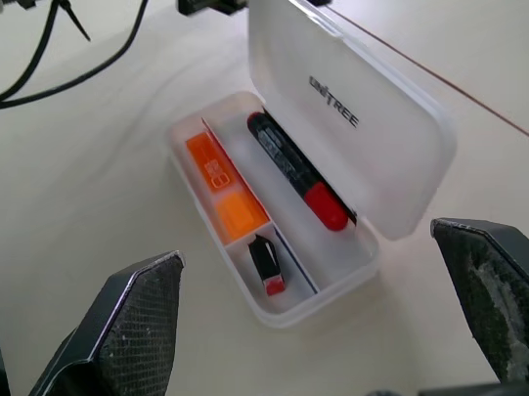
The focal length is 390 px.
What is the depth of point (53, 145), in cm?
33.9
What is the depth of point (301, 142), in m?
0.29
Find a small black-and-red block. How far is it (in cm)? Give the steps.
Location: (267, 266)
Endpoints: (256, 234), (279, 293)
Apparent size = √((279 − 256)² + (293 − 234)²) = 63 px
Physical size ≈ 4.0 cm
Depth = focal length × physical size ÷ apparent size = 390 × 4.0 ÷ 63 = 24.8 cm
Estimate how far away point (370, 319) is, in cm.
23.0
